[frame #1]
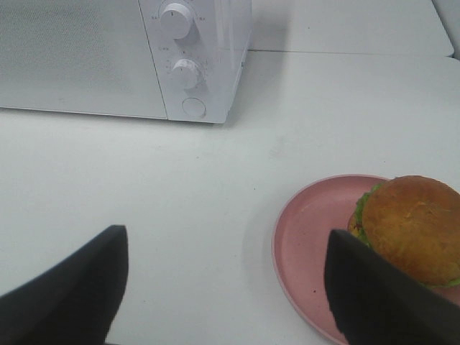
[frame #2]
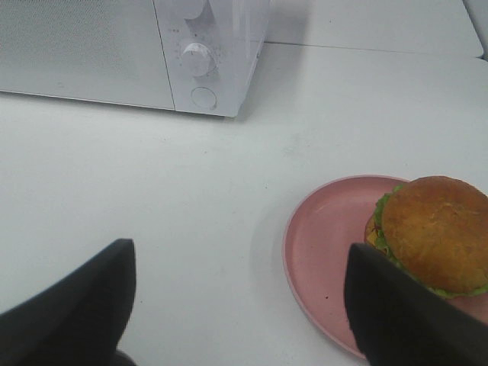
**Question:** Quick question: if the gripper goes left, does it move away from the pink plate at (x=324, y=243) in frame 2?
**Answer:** yes

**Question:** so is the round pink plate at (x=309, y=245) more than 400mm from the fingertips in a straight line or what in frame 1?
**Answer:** no

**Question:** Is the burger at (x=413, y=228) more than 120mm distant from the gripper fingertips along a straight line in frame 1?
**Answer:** yes

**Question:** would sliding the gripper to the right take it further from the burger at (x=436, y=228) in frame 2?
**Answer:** no

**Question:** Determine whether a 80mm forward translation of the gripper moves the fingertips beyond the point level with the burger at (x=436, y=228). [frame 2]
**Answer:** no

